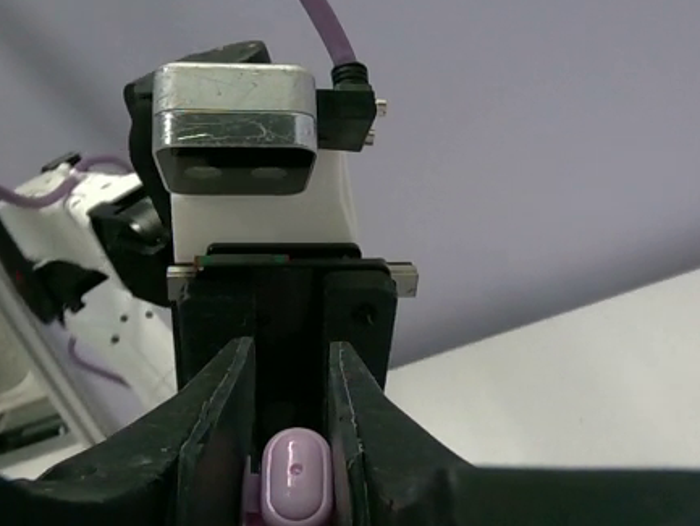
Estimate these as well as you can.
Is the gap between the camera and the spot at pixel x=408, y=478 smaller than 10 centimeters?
yes
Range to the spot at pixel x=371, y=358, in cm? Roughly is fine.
The depth is 19 centimeters.
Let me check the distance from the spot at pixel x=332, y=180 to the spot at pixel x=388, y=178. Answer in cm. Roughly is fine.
56 centimeters or so.
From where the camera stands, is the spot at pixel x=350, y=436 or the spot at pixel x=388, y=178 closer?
The spot at pixel x=350, y=436.
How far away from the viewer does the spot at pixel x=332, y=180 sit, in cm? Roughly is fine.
I'd say 19 centimeters.
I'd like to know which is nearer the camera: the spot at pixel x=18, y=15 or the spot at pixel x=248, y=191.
Looks like the spot at pixel x=248, y=191.
